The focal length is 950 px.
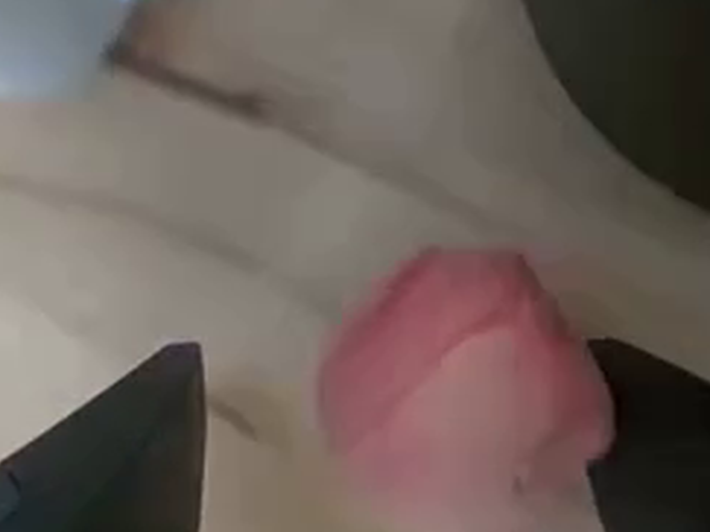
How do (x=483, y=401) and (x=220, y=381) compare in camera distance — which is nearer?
(x=483, y=401)

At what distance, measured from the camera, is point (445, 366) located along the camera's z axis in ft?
0.30

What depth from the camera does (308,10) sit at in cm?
11.8

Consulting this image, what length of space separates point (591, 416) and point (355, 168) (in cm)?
4.0

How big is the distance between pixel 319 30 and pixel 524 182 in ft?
0.10

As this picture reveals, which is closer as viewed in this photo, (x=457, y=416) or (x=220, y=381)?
(x=457, y=416)

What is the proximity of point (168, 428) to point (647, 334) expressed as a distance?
2.12 inches

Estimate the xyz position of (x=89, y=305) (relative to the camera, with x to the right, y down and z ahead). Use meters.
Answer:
(-0.032, 0.005, 0.114)

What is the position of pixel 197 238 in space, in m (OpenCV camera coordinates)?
(-0.019, -0.003, 0.114)

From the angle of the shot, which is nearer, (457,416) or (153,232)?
(457,416)

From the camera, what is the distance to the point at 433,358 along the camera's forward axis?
0.302 feet

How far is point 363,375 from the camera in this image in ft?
0.32

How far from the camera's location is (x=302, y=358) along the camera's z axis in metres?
0.11

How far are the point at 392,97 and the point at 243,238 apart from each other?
0.03m

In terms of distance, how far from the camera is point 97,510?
0.223 ft

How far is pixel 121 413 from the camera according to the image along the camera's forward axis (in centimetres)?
8.4

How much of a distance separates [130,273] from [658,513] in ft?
0.21

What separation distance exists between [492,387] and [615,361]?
0.060 feet

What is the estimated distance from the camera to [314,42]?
117 mm

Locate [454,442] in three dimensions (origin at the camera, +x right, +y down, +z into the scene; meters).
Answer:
(0.009, 0.017, 0.091)

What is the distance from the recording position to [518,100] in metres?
0.11
